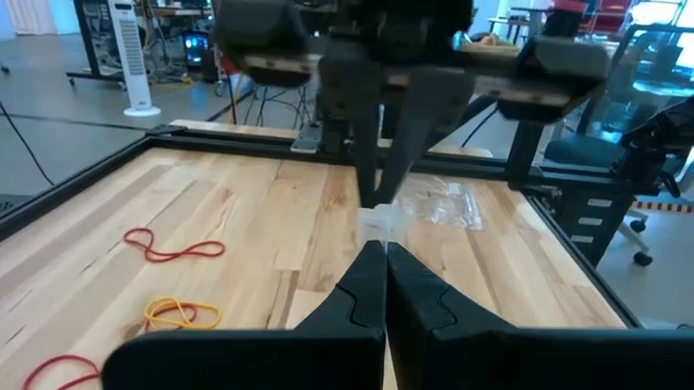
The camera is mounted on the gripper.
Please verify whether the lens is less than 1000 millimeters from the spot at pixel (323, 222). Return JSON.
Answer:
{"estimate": true}
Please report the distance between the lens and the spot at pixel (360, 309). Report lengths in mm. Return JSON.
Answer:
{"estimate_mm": 64}
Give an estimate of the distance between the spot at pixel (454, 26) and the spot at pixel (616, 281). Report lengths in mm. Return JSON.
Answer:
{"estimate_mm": 1885}
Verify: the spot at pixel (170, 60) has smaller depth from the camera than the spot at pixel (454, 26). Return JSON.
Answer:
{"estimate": false}
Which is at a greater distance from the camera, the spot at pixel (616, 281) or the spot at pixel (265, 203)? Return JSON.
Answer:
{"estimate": "spot at pixel (616, 281)"}
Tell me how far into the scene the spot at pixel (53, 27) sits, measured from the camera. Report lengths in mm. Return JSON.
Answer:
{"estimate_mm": 4775}
